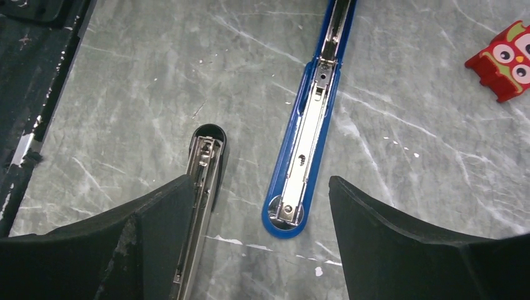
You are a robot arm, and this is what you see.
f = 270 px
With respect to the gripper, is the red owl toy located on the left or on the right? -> right
